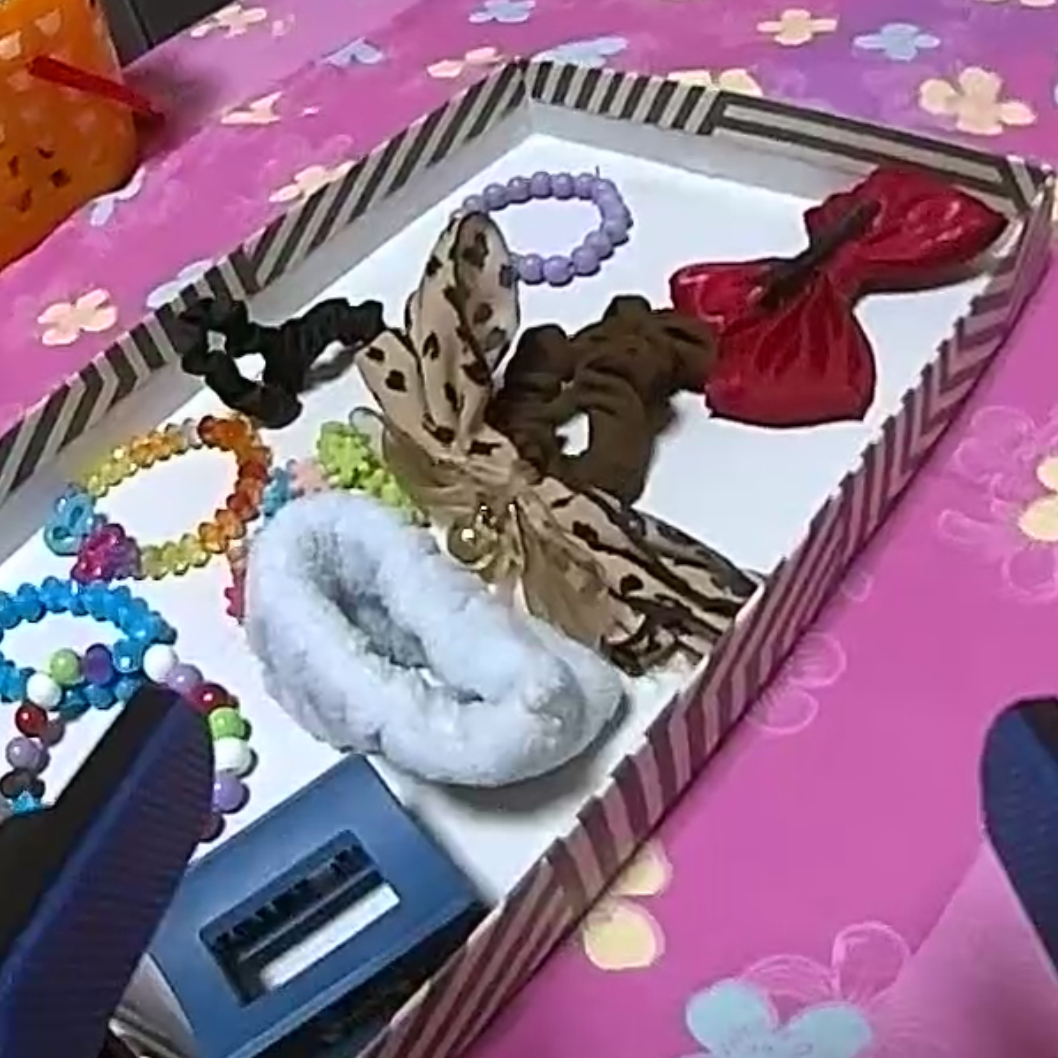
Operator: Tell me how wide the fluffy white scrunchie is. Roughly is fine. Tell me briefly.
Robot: 0.05 m, roughly.
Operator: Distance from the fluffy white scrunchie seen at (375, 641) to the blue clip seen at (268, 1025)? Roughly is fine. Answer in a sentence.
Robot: It comes to 0.09 m.
